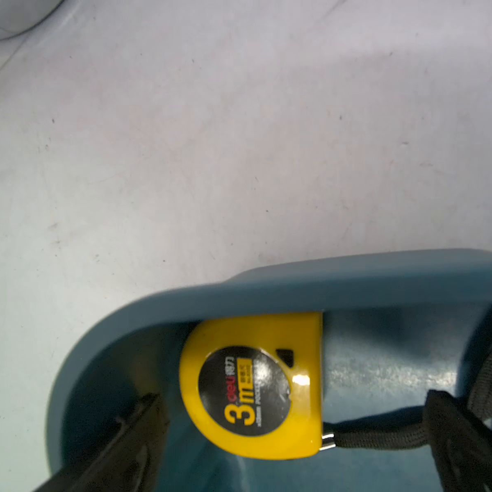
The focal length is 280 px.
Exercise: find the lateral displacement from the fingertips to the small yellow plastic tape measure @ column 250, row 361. 10mm to the left
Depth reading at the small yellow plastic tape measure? approximately 90mm
